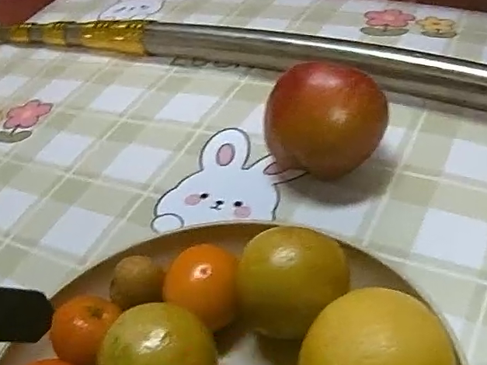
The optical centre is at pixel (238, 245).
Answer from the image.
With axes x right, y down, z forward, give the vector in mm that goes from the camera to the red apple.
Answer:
(62, -68, 282)
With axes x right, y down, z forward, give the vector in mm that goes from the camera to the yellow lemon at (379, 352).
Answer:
(57, 33, 179)
